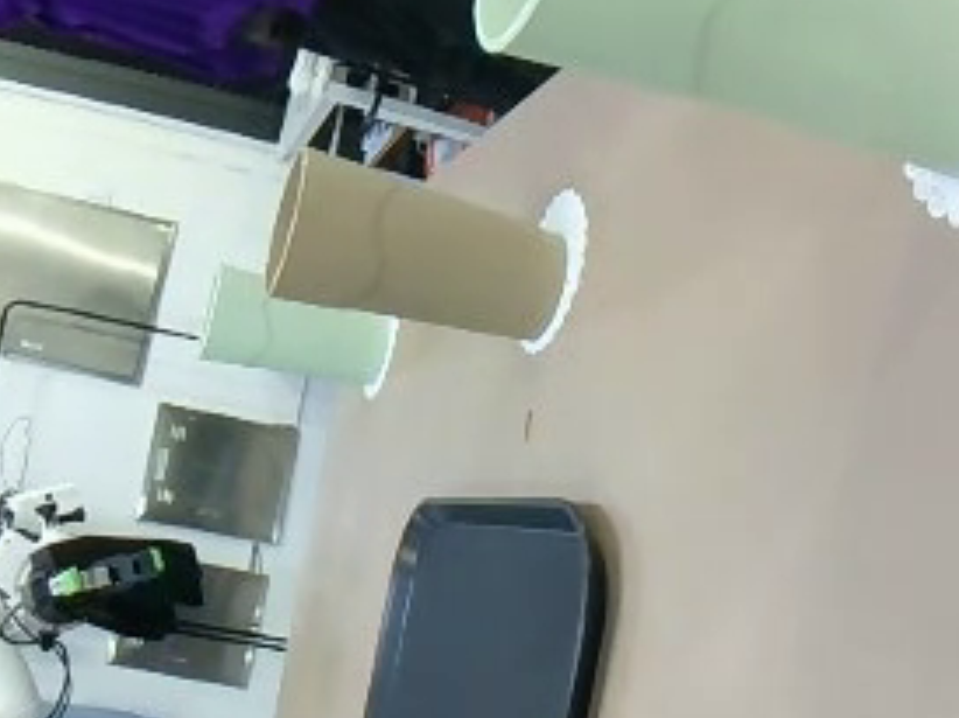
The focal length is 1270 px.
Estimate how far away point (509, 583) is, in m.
0.68
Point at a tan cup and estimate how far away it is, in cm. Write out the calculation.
Pixel: (365, 239)
Opposite edges: (407, 316), (432, 192)
Apparent span = sqrt((432 - 407)^2 + (316 - 192)^2) = 126 px
Actual span: about 6.9 cm
Distance from the camera = focal length * actual span / apparent span = 1270 * 6.9 / 126 = 69.5 cm
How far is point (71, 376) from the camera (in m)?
4.36
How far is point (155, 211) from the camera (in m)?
4.42
